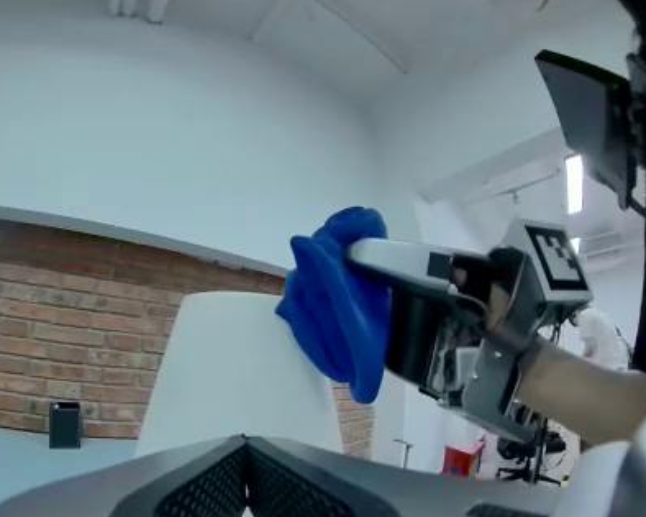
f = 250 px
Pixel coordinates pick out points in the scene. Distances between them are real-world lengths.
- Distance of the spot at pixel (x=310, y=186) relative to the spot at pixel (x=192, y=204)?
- about 64.8 cm
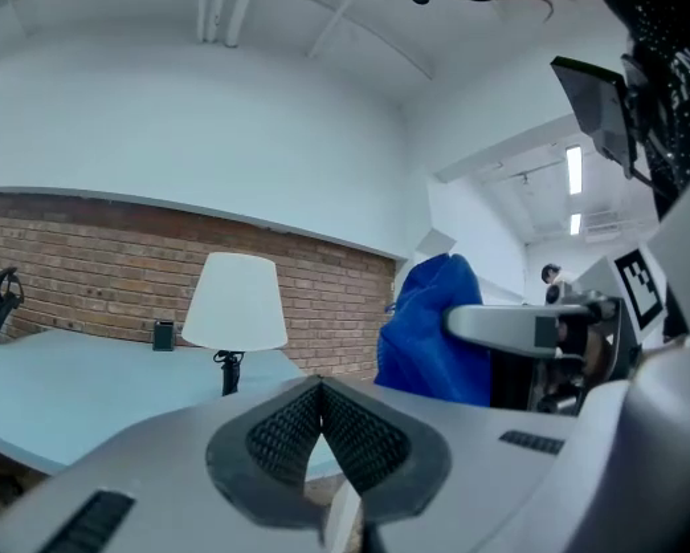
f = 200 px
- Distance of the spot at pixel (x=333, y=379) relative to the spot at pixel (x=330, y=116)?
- about 171.6 cm
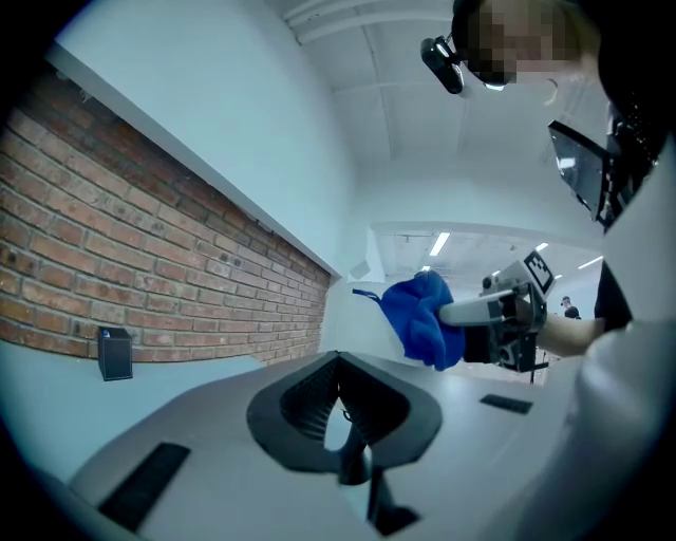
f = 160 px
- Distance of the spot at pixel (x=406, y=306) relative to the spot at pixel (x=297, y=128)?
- about 112.6 cm
